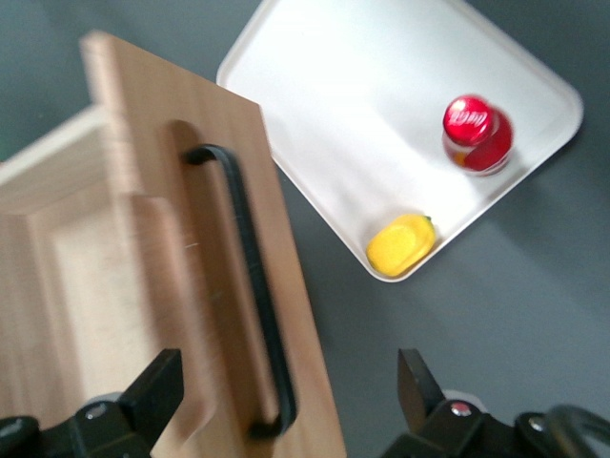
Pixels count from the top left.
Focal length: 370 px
the handle seen at (204, 153) forward distance from tips along the gripper's pointing direction	4.6cm
the handle seen at (204, 153) left-right relation to gripper	Left
